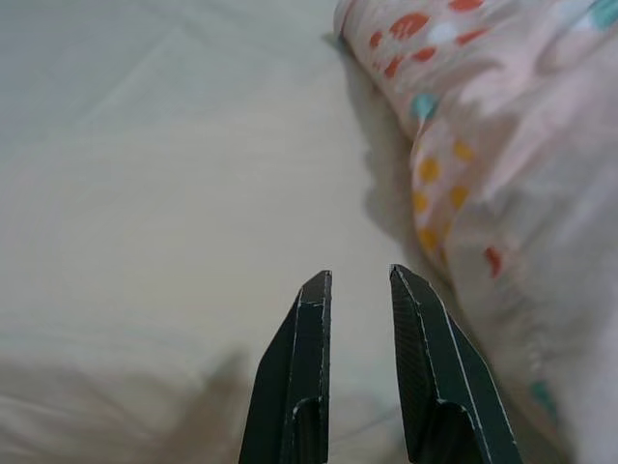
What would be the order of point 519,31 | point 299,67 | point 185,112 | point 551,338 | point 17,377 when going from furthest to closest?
1. point 299,67
2. point 185,112
3. point 519,31
4. point 17,377
5. point 551,338

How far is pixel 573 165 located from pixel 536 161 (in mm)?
17

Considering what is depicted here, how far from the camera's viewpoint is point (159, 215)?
26.2cm

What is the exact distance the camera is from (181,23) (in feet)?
1.757

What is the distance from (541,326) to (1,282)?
0.860 ft

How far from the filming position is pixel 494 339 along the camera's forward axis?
0.594 ft

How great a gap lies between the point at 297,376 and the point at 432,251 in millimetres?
194

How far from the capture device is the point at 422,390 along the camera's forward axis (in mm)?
73

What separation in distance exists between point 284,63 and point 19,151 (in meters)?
0.308

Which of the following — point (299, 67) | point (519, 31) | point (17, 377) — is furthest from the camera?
point (299, 67)

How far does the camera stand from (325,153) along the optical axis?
34.8cm

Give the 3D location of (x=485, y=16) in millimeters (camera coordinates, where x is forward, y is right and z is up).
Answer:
(322, 141, 176)

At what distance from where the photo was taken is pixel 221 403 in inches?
7.95

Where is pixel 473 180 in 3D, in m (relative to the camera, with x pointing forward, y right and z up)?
(0.216, 0.088, 0.028)

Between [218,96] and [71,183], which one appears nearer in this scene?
[71,183]

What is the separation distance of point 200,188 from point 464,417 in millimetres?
256

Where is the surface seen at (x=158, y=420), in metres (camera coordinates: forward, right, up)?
(0.200, -0.079, -0.096)

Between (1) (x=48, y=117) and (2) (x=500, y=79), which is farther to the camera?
(1) (x=48, y=117)

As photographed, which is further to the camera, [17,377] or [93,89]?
[93,89]

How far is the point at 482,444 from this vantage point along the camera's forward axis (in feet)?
0.199

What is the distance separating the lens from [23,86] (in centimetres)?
35.2

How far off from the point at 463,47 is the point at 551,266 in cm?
21.0

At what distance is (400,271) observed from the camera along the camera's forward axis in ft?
0.351
